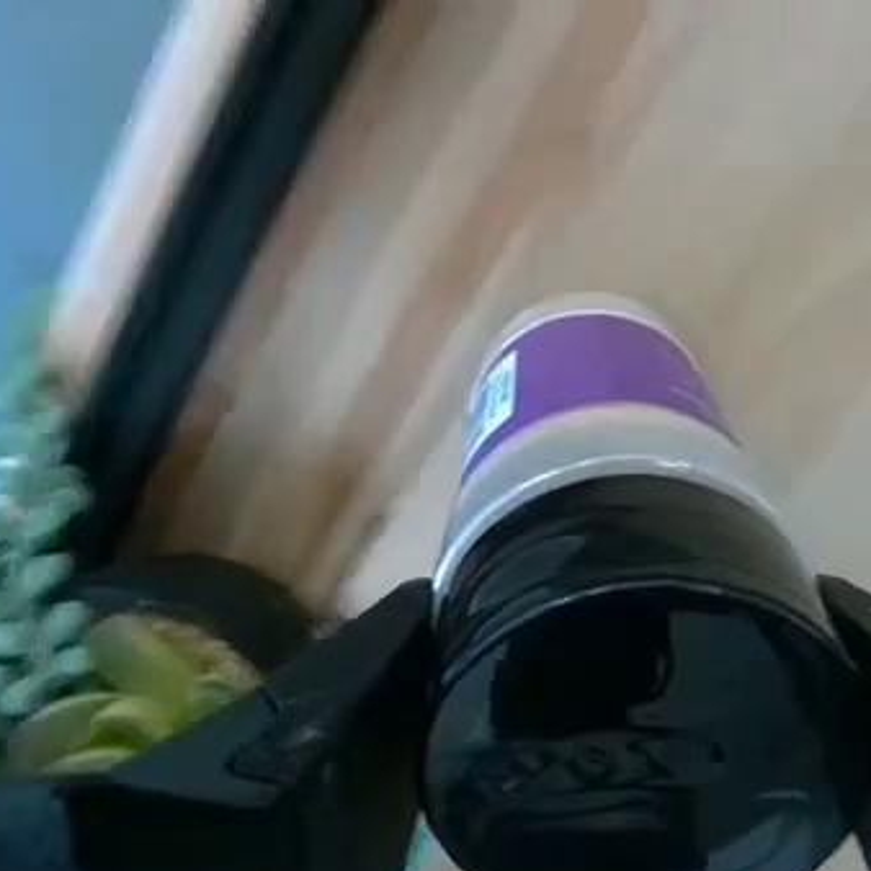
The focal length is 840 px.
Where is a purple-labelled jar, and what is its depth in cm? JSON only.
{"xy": [606, 581], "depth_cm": 7.1}
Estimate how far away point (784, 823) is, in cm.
7.9
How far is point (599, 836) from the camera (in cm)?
8.0
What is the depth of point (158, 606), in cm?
20.0
